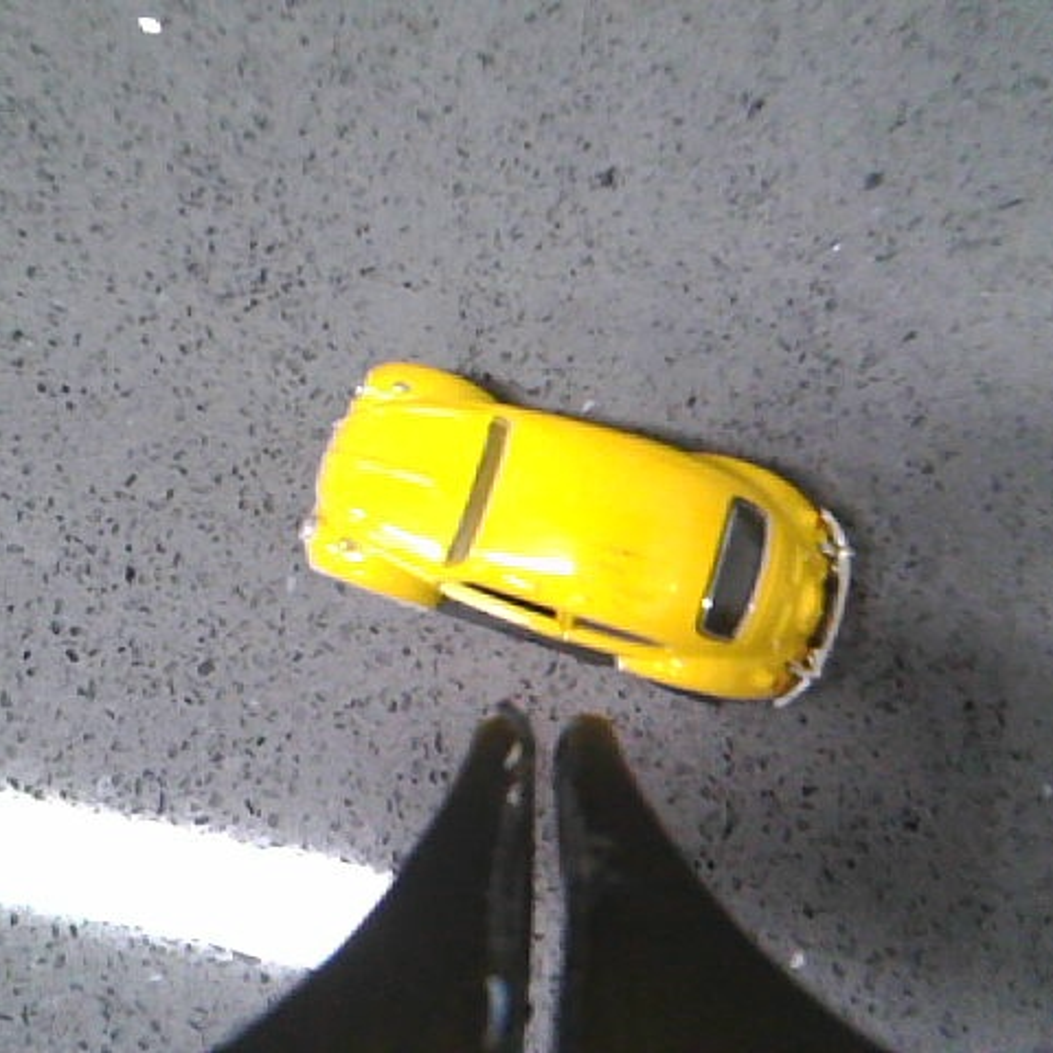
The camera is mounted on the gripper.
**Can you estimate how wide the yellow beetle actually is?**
4.2cm

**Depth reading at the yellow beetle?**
19.3cm

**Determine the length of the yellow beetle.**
10.8cm

